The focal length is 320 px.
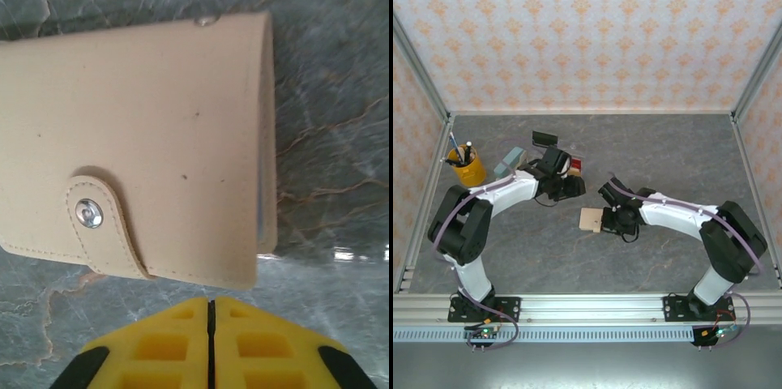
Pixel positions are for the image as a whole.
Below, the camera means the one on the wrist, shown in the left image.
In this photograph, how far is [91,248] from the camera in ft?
0.359

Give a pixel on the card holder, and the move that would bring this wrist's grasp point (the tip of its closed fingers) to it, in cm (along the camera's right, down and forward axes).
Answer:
(124, 150), offset (-2.6, -4.7, 0.0)

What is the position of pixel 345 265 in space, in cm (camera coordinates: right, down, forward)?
(5.0, 2.3, 10.1)

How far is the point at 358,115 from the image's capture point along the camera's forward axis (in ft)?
0.283

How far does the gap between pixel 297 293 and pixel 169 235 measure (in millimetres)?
51

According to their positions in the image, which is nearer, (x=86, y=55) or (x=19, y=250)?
(x=86, y=55)

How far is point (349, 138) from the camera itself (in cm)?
8.9

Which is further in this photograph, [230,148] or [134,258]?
[134,258]

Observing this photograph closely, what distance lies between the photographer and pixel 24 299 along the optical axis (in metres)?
0.165

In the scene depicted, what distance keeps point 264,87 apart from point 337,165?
3.3cm

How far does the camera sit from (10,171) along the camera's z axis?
112mm

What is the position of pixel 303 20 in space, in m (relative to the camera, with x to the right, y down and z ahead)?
(0.030, -0.048, 0.084)

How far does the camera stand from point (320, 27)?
0.083 m

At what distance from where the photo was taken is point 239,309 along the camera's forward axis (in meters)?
0.080

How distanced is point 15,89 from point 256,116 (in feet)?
0.252

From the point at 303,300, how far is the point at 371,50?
0.082 m

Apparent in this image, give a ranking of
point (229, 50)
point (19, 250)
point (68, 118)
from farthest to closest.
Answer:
point (19, 250)
point (68, 118)
point (229, 50)

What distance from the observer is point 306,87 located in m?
0.089
